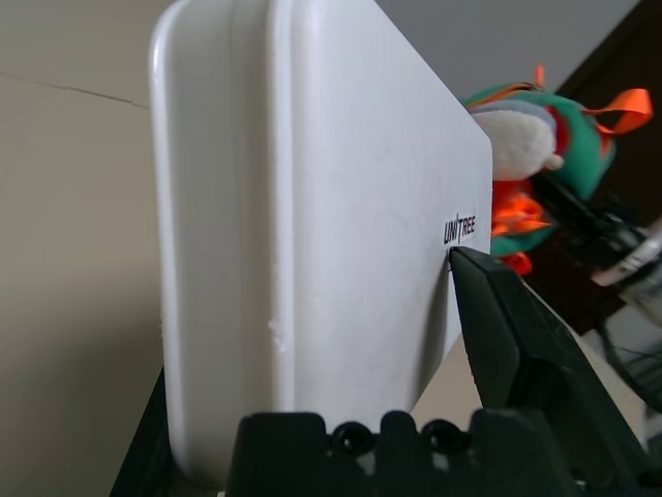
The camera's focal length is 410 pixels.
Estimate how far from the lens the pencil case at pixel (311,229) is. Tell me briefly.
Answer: Looks like 7 cm.
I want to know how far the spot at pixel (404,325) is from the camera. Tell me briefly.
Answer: About 10 cm.
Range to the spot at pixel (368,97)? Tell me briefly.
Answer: I'd estimate 8 cm.
